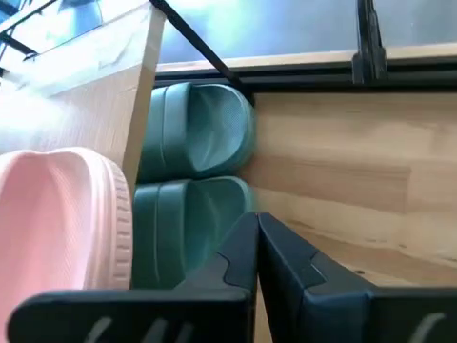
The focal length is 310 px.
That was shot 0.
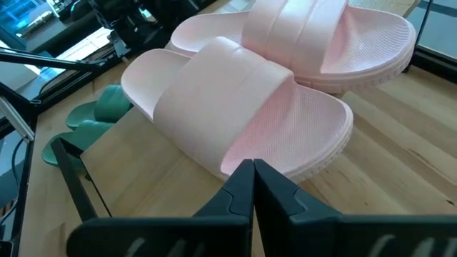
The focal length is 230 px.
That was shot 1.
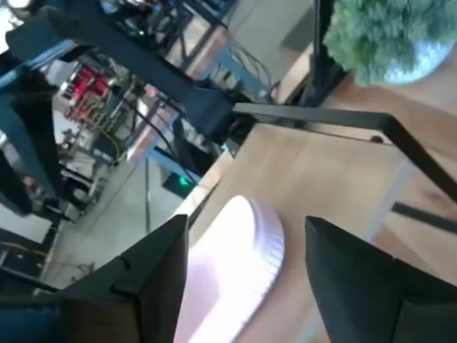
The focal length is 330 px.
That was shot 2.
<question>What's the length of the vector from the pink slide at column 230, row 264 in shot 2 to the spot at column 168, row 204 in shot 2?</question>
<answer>3.064 m</answer>
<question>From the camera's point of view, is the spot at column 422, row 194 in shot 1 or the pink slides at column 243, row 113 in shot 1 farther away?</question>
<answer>The spot at column 422, row 194 in shot 1</answer>
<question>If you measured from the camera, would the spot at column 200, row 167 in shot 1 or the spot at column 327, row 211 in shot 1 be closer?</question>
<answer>The spot at column 327, row 211 in shot 1</answer>
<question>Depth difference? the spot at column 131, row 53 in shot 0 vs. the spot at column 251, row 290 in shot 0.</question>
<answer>0.133 m</answer>
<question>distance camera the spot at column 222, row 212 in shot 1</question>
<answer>0.061 m</answer>
